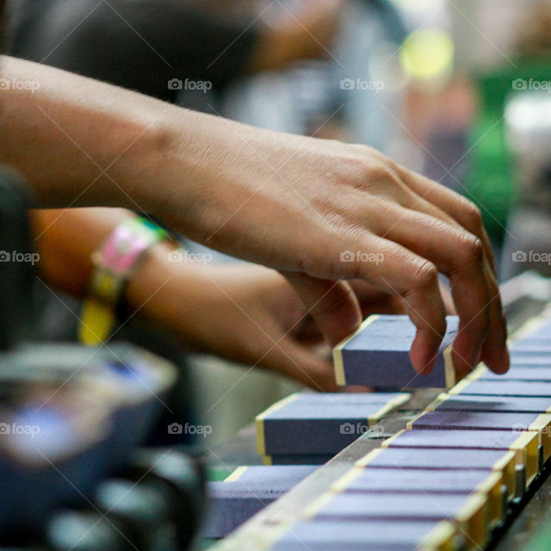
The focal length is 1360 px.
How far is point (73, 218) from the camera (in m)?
0.661
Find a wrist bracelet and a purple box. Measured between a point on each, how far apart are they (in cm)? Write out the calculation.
Wrist bracelet: at (114, 275), depth ≈ 64.7 cm
Purple box: at (319, 422), depth ≈ 46.0 cm
Difference across the image ≈ 11.2 cm
Depth difference = 64.7 - 46.0 = 18.7 cm
Distance = √(difference across the image² + depth difference²) = √(11.2² + 18.7²) = 21.8 cm
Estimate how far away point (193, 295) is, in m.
0.626
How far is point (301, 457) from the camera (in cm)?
46.9
